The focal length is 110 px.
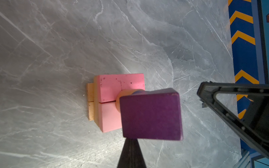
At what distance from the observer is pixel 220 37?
408mm

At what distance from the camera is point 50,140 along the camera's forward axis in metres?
0.14

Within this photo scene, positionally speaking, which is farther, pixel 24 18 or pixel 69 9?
pixel 69 9

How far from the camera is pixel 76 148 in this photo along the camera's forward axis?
161 mm

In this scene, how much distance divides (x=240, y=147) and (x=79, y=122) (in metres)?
0.63

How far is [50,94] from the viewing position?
145 millimetres

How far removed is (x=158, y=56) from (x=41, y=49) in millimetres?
205

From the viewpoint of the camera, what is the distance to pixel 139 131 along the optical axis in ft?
0.26

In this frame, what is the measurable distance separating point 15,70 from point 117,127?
0.14 metres

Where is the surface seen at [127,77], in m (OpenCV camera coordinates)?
(-0.009, -0.007, 0.139)

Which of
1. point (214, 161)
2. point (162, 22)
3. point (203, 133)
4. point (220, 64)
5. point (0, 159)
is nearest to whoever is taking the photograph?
point (0, 159)

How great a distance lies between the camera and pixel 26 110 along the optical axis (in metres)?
0.13

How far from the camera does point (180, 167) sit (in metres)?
0.28

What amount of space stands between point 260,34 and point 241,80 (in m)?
0.18

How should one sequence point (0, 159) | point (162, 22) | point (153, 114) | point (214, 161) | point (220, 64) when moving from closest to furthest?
1. point (153, 114)
2. point (0, 159)
3. point (162, 22)
4. point (214, 161)
5. point (220, 64)

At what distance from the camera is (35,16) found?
0.14 m

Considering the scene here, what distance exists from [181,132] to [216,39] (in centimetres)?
44.6

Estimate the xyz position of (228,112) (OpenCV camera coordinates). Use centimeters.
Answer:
(9.6, 2.6, 11.7)

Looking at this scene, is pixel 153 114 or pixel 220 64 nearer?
pixel 153 114

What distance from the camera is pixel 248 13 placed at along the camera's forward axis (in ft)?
1.55

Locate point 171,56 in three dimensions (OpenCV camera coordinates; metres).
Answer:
(0.088, -0.062, 0.270)

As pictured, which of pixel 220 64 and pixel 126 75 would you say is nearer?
pixel 126 75

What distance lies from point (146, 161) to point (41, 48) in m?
0.25
